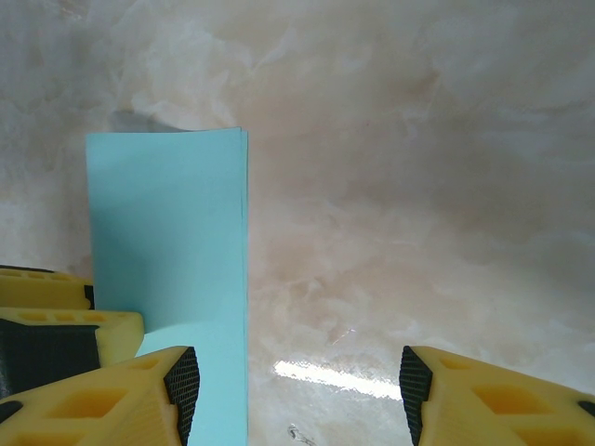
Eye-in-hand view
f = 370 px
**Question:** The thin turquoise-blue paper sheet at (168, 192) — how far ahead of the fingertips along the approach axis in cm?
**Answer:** 10

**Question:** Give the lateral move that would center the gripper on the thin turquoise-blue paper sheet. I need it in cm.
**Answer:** 6 to the left

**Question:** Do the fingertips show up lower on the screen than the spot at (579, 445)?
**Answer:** no

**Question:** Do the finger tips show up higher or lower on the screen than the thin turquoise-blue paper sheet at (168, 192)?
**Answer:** lower

